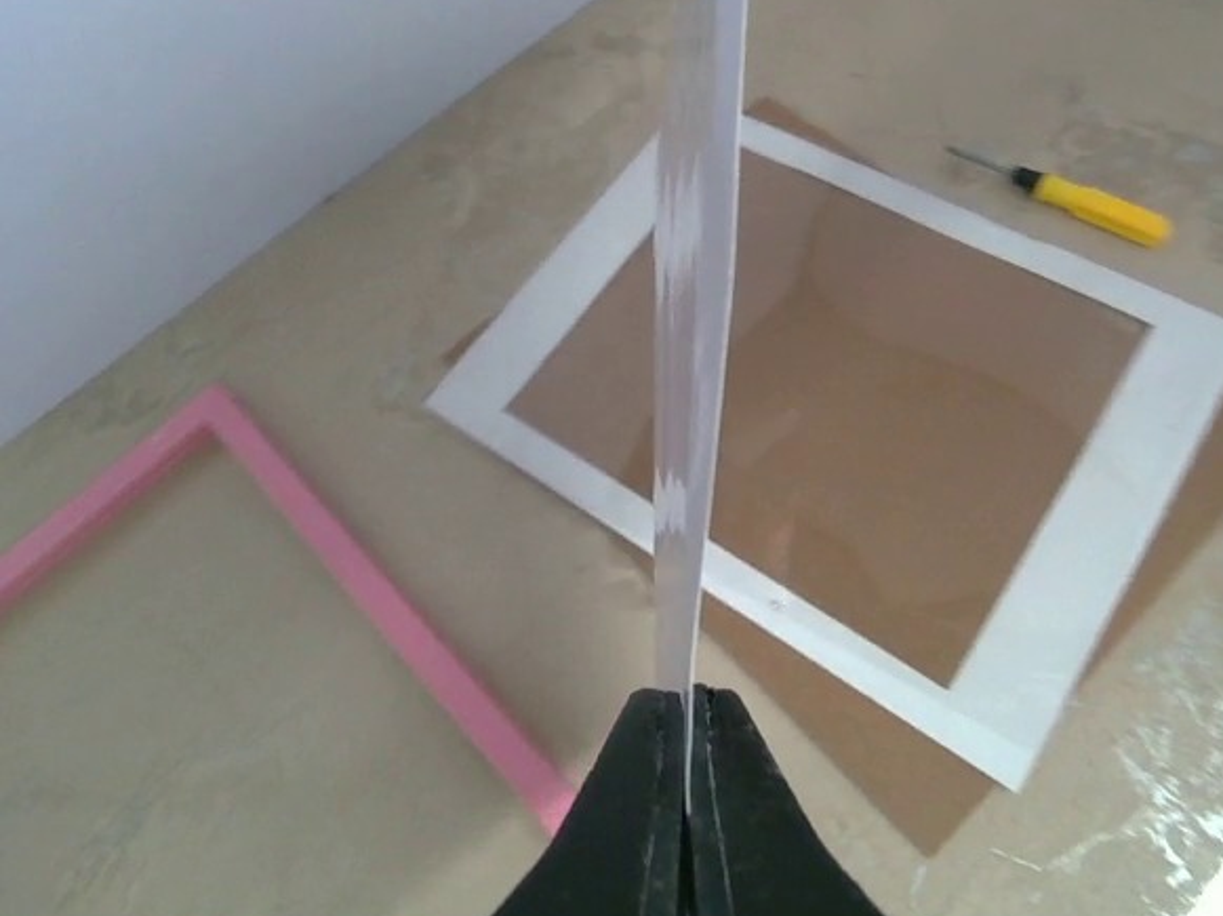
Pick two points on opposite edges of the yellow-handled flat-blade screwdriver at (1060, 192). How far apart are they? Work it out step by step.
True size ≈ 15.3 cm
Endpoints: (948, 146), (1170, 237)
Apparent size = √((1170 − 948)² + (237 − 146)²) = 240 px
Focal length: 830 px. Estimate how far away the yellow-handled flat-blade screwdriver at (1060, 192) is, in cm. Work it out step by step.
Depth = focal length × true size / apparent size = 830 × 15.3 / 240 = 52.9 cm
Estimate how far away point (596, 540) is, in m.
0.47
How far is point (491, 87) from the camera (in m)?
0.64
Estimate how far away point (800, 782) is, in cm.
40.9
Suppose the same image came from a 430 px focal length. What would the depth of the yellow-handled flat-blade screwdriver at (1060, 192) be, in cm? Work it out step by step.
Depth = focal length × true size / apparent size = 430 × 15.3 / 240 = 27.4 cm
